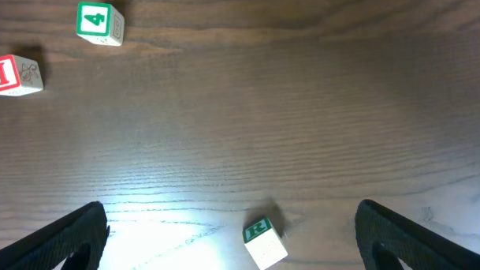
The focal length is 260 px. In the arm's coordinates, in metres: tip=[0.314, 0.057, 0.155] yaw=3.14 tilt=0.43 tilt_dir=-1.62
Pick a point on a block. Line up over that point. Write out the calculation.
Block: pixel (11, 72)
Where the gripper would land: (224, 160)
Offset right in the image: about -0.190 m
Offset up in the image: about 0.083 m
Image right, in the arm's axes = (cos(yaw), sin(yaw)) = (cos(3.14), sin(3.14)) = (-1.000, 0.002)
Image up, in the arm's axes = (-sin(yaw), cos(yaw)) = (-0.002, -1.000)
Move = offset right * image right + offset up * image up = -0.190 * (-1.000, 0.002) + 0.083 * (-0.002, -1.000) = (0.190, -0.083) m
Goal = tip + move = (0.314, 0.057) + (0.190, -0.083) = (0.504, -0.026) m
Distance to move = sqrt(0.190^2 + (-0.083)^2) = 0.207 m
Lined up to begin with (within 0.02 m)? 0.207 >= 0.02, so no
